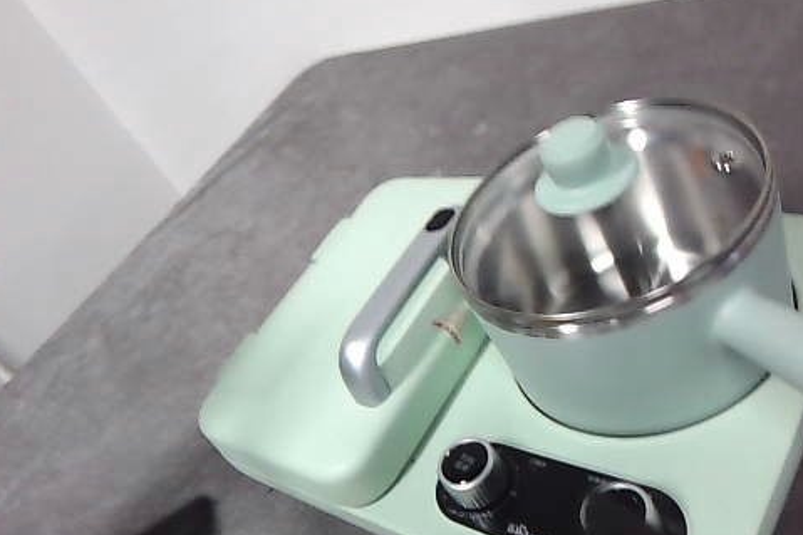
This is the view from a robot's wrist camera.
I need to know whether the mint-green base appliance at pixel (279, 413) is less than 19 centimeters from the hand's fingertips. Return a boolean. false
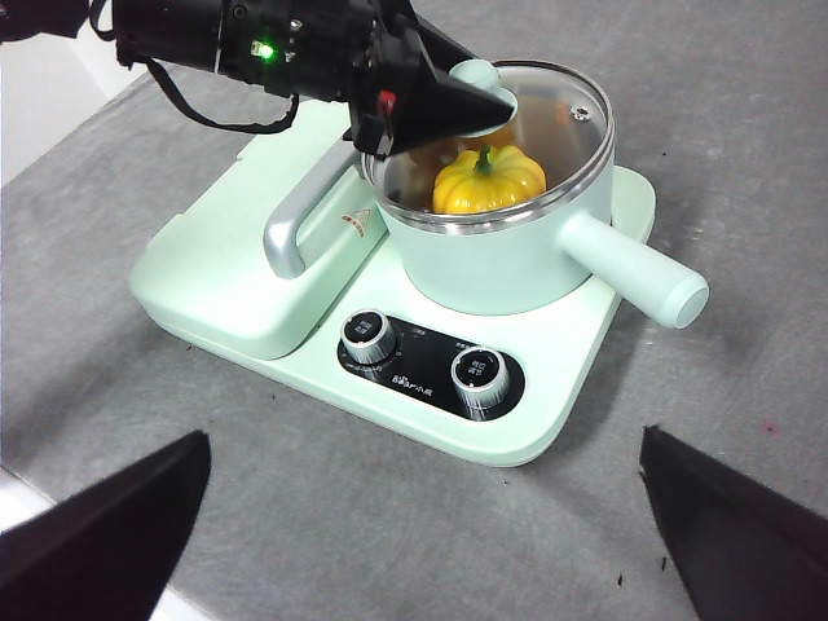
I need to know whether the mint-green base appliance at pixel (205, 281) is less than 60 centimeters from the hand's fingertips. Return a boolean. true
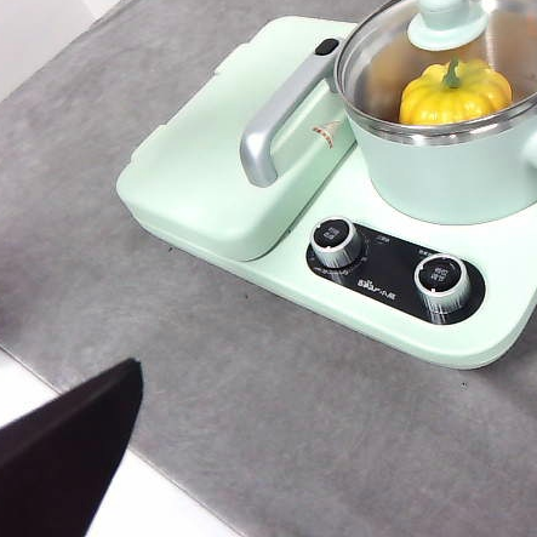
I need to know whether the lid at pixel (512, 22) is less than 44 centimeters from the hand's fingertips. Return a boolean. true
